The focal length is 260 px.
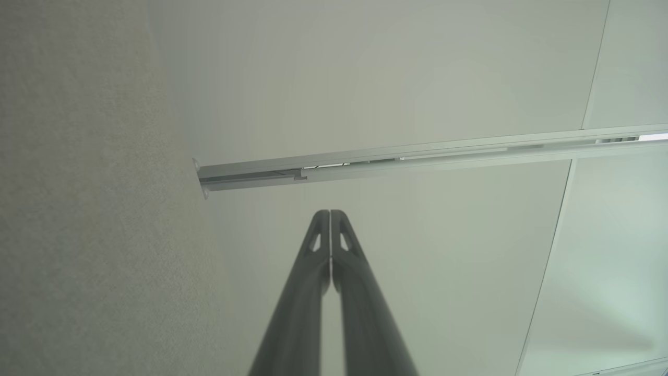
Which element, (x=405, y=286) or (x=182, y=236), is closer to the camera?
(x=182, y=236)

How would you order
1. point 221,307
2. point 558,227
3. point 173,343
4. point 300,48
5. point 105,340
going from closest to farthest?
point 105,340 → point 173,343 → point 221,307 → point 300,48 → point 558,227

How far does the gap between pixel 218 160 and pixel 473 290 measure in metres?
0.914

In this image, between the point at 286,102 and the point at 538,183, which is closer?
the point at 286,102

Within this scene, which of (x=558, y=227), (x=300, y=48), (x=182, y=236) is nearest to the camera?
(x=182, y=236)

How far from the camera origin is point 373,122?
0.635m

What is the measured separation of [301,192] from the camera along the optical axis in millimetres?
693

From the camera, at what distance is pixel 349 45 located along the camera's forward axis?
0.565m

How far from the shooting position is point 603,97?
0.672 m

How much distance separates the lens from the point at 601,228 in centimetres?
83.9

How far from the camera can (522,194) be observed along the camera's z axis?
0.763 m

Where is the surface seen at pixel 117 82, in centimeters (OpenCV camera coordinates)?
(-18.5, -9.7, 21.1)

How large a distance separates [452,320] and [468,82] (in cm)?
79.7

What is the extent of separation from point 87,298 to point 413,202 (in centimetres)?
69.9

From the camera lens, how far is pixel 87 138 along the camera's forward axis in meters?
0.175

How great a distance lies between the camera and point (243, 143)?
0.621 m

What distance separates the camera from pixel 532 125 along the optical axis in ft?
2.234

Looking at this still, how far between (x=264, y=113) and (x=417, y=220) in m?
0.515

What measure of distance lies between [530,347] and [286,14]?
1462 mm

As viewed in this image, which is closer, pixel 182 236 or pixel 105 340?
pixel 105 340

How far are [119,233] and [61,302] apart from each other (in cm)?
6.3

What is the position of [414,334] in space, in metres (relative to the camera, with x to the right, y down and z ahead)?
(0.292, 0.505, 0.928)

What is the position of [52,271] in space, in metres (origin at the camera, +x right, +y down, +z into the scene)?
(-0.165, 0.044, 0.141)
